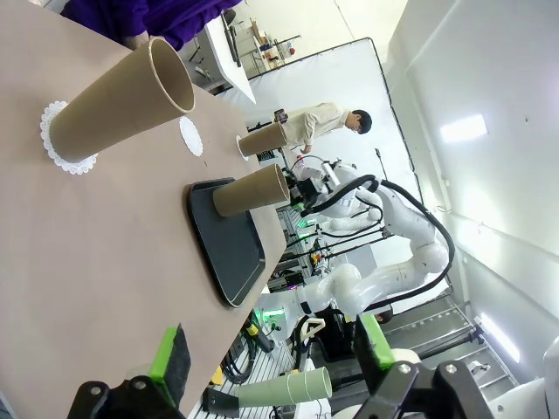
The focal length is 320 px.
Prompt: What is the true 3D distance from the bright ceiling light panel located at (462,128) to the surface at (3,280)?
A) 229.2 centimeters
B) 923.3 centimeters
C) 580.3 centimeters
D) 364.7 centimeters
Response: D

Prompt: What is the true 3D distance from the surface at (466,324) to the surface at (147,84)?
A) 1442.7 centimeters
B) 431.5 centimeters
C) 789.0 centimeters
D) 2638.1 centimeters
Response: B

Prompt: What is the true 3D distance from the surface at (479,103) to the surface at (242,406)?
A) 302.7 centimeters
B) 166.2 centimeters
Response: A

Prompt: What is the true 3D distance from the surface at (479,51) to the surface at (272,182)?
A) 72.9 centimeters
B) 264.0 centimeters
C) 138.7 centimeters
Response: B

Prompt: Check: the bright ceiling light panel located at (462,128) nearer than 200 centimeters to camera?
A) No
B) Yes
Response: A

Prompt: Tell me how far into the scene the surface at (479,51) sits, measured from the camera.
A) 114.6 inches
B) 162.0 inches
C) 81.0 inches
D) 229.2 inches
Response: C

